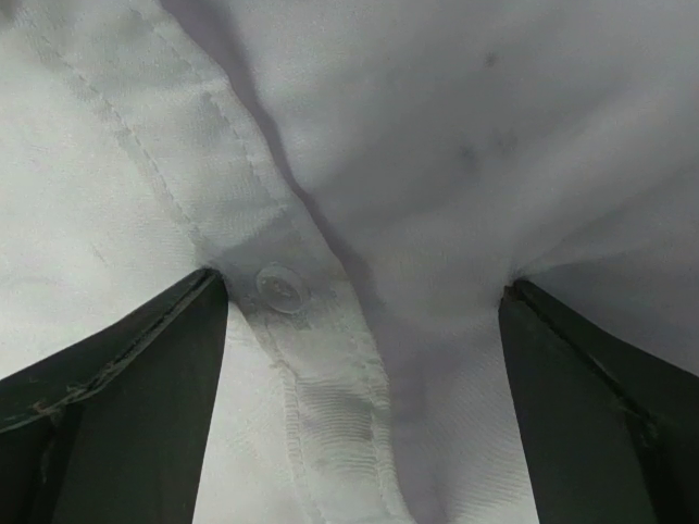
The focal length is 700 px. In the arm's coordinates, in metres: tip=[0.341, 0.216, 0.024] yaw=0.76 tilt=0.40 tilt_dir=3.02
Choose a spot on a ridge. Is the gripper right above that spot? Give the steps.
Ridge: at (361, 284)
Going straight down, the gripper lands at: (368, 290)
Gap right in the image ≈ 0.001 m
Gap up in the image ≈ 0.008 m
Image right, in the arm's axes = (cos(yaw), sin(yaw)) = (cos(0.76), sin(0.76)) = (0.725, 0.689)
Image up, in the arm's axes = (-sin(yaw), cos(yaw)) = (-0.689, 0.725)
Move = gap right · image right + gap up · image up = 0.001 · (0.725, 0.689) + 0.008 · (-0.689, 0.725) = (-0.005, 0.006) m
Goal = tip + move = (0.341, 0.216) + (-0.005, 0.006) = (0.336, 0.222) m
Distance to move = √((-0.005)² + 0.006²) = 0.008 m
Lined up (within 0.02 m)? 0.008 < 0.02, so yes
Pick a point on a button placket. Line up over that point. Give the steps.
Button placket: at (313, 360)
Going straight down, the gripper lands at: (368, 290)
Gap right in the image ≈ -0.010 m
Gap up in the image ≈ -0.014 m
Image right, in the arm's axes = (cos(yaw), sin(yaw)) = (cos(0.76), sin(0.76)) = (0.725, 0.689)
Image up, in the arm's axes = (-sin(yaw), cos(yaw)) = (-0.689, 0.725)
Move = gap right · image right + gap up · image up = -0.010 · (0.725, 0.689) + (-0.014) · (-0.689, 0.725) = (0.002, -0.017) m
Goal = tip + move = (0.341, 0.216) + (0.002, -0.017) = (0.343, 0.199) m
Distance to move = √(0.002² + (-0.017)²) = 0.017 m
Already lined up (within 0.02 m)? 0.017 < 0.02, so yes
